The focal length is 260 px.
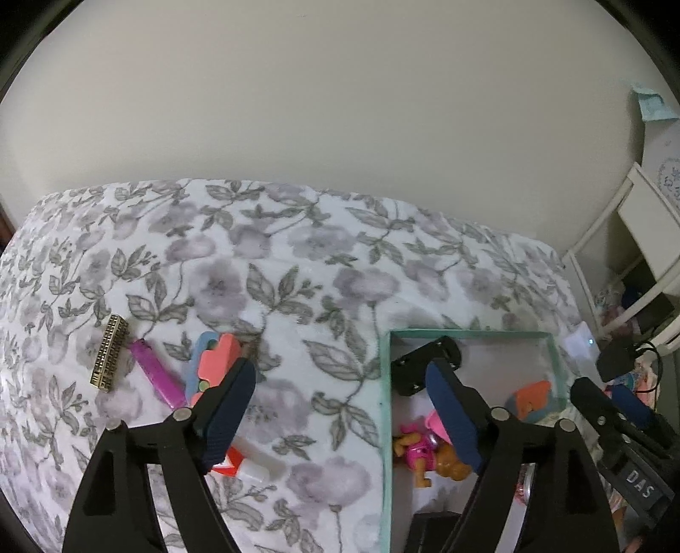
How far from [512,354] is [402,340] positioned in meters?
0.147

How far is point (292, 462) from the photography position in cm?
17.5

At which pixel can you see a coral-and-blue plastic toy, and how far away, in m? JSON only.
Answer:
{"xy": [214, 357], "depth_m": 0.192}

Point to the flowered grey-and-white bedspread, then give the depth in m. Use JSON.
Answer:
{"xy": [271, 272], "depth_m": 0.262}

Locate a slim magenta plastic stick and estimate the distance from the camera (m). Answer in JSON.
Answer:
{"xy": [158, 374], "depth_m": 0.183}

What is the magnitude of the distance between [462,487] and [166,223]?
451mm

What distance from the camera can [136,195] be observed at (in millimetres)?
309

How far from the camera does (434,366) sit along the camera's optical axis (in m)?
0.101

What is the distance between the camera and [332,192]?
13.75 inches

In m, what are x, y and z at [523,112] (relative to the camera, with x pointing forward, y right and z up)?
(0.227, 0.257, 0.251)

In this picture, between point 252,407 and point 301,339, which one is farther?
point 301,339

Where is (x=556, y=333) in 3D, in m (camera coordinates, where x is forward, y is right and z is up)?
(0.279, 0.315, -0.060)

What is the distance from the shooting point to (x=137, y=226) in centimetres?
27.6

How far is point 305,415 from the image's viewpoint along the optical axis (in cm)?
19.8

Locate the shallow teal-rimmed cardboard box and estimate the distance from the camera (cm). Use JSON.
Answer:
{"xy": [385, 409], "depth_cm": 19.1}

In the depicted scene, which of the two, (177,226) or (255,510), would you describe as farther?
(177,226)

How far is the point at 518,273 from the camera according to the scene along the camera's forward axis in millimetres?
326

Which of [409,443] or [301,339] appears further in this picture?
[301,339]

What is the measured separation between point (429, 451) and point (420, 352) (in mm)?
86

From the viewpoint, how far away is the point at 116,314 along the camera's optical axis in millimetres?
193

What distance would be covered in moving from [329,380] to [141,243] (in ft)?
0.940

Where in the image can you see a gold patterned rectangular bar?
(108, 352)
